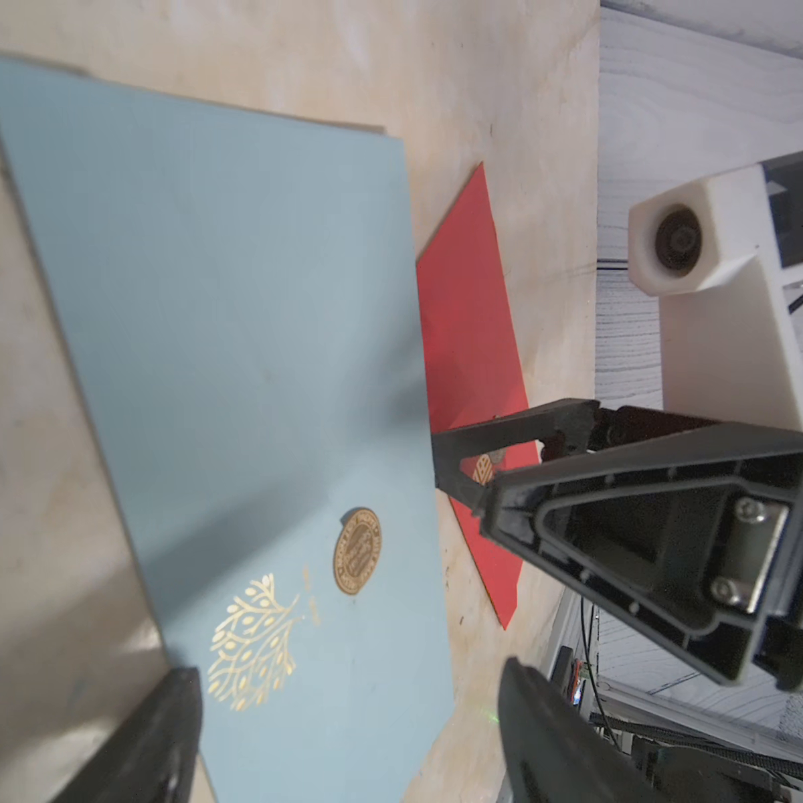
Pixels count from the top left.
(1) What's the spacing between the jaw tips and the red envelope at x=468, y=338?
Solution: Approx. 14.2 centimeters
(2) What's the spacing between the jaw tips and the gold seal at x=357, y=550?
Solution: Approx. 4.5 centimeters
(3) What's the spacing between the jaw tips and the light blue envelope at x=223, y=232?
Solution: Approx. 9.0 centimeters
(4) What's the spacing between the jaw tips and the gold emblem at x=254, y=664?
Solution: Approx. 2.3 centimeters
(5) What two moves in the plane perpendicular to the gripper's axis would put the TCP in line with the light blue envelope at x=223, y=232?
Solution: 2.3 centimeters to the left; 8.0 centimeters up
